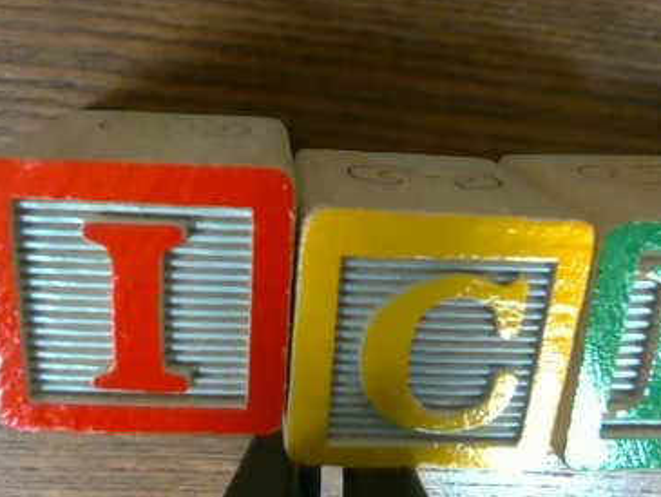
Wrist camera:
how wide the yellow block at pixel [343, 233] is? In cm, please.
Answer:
2.9 centimetres
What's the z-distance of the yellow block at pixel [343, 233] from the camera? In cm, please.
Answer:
5.7 centimetres
